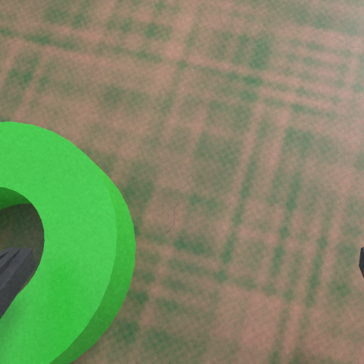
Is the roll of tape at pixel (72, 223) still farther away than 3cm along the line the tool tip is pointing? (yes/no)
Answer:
no
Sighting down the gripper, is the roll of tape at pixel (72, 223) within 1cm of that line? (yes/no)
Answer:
no
